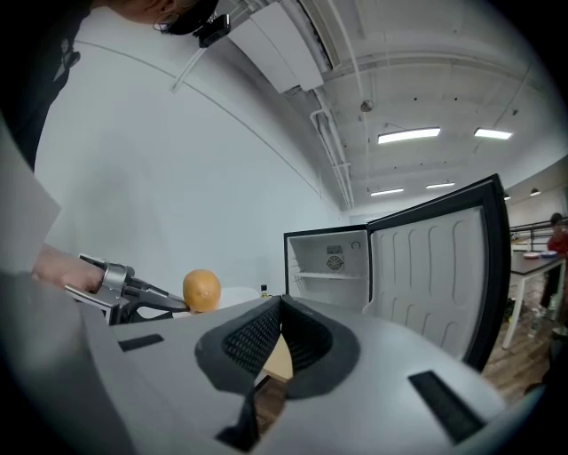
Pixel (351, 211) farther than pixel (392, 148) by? 2.1m
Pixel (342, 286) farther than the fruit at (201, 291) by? 0.5m
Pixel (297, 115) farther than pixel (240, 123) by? 1.0m
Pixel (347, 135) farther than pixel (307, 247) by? 1.5m
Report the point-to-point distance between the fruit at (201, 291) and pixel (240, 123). 1.1m
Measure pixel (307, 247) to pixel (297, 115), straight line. 2.2m
